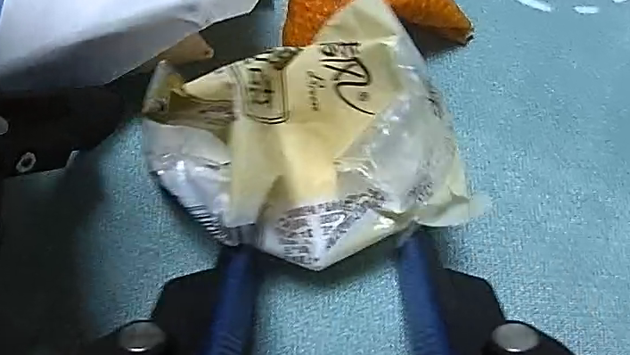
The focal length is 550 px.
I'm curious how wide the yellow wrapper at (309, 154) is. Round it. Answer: About 6 centimetres
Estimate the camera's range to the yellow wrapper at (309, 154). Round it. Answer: About 11 centimetres
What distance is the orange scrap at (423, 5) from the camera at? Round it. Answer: About 14 centimetres
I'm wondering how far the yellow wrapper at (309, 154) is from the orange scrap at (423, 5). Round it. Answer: About 6 centimetres
